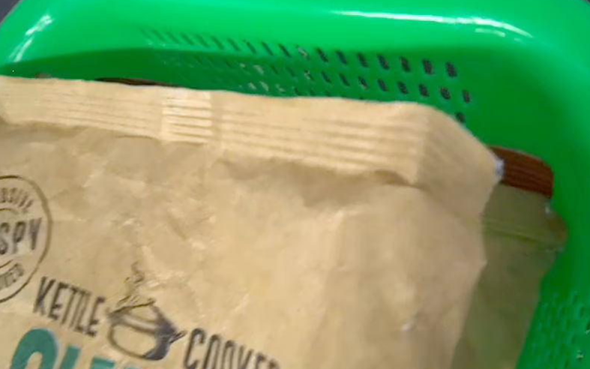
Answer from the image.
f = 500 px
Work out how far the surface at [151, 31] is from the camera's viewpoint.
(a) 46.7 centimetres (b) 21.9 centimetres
(b)
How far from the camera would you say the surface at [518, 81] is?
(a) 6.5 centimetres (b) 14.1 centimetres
(b)
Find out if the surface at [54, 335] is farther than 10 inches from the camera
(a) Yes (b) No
(b)
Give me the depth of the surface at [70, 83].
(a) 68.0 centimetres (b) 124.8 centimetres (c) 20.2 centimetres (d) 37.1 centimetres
(c)
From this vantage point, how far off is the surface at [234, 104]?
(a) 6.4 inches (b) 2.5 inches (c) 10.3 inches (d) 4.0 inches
(a)
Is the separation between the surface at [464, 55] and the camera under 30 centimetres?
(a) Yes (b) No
(a)
